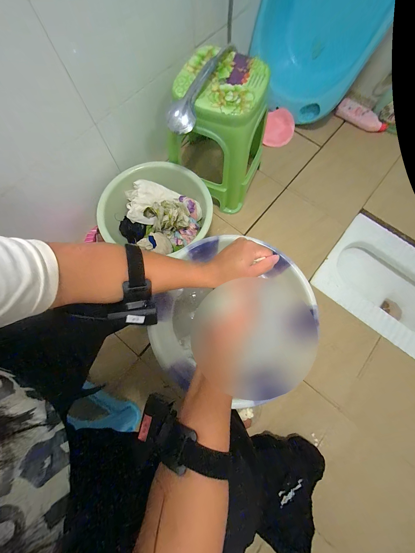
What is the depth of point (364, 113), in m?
0.910
